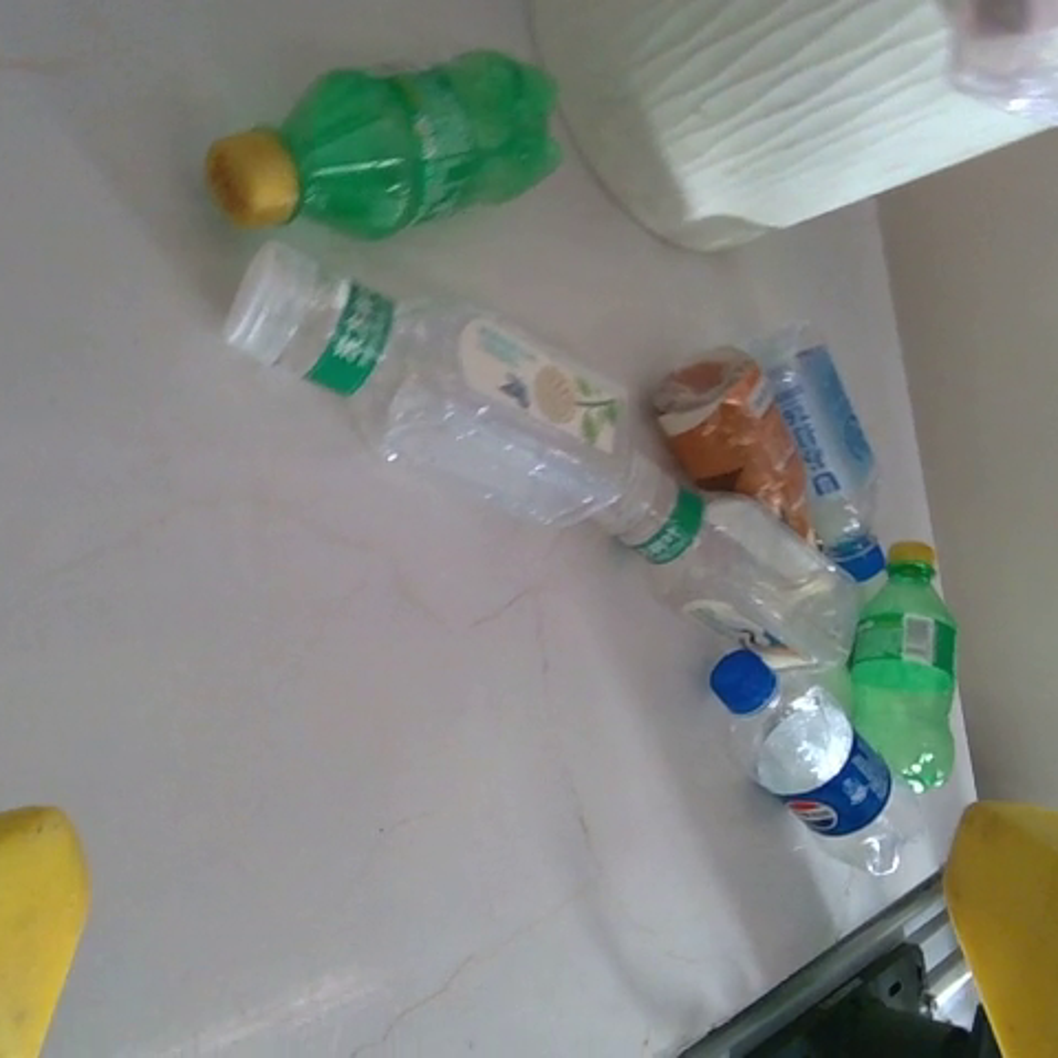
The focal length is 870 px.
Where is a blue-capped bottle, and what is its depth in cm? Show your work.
Position in the image: (799, 748)
Opposite edges: (771, 793), (852, 729)
Size in the image = √((852 - 771)² + (793 - 729)²) = 103 px
Physical size ≈ 5.5 cm
Depth = focal length · physical size / size in the image = 870 · 5.5 / 103 = 46.5 cm
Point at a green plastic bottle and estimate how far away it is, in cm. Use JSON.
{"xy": [378, 155], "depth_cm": 30.7}
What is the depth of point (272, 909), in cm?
29.4
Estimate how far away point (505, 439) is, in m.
0.325
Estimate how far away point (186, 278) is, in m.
0.308
